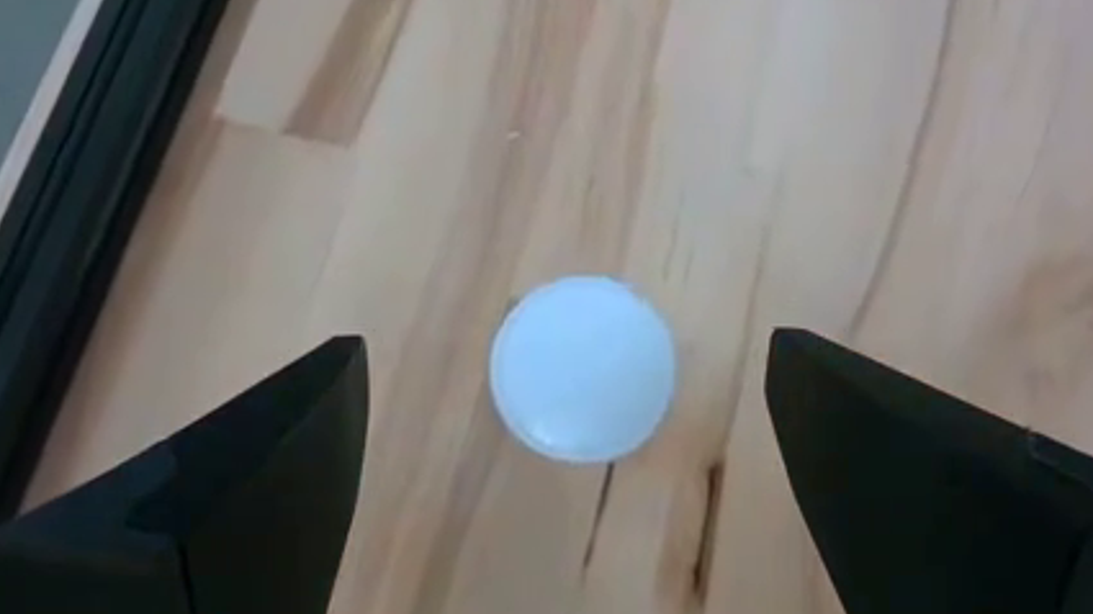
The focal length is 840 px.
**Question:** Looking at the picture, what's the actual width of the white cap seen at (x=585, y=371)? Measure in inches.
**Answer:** 1.0 in or so.

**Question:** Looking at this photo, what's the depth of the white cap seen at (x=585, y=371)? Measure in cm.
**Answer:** That's 11.3 cm.

